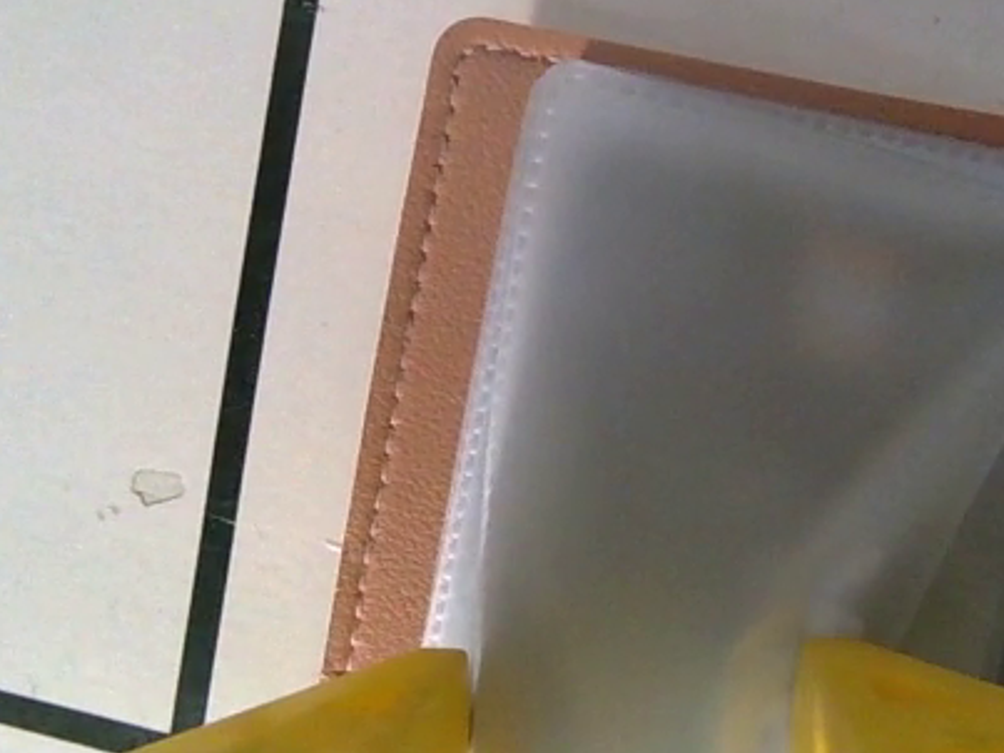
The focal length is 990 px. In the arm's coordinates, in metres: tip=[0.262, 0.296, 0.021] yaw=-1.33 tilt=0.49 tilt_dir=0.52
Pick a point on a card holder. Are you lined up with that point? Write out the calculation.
Card holder: pixel (402, 350)
Spot straight below the gripper: (640, 674)
Offset right in the picture ≈ -0.026 m
Offset up in the picture ≈ 0.033 m
Picture right, in the arm's axes = (cos(yaw), sin(yaw)) = (cos(-1.33), sin(-1.33)) = (0.238, -0.971)
Picture up, in the arm's axes = (-sin(yaw), cos(yaw)) = (0.971, 0.238)
Move = offset right × picture right + offset up × picture up = -0.026 × (0.238, -0.971) + 0.033 × (0.971, 0.238) = (0.026, 0.033) m
New position = tip + move = (0.262, 0.296) + (0.026, 0.033) = (0.288, 0.329) m
Length of the move = √(0.026² + 0.033²) = 0.042 m
Lined up (within 0.02 m)? 0.042 ≥ 0.02, so no
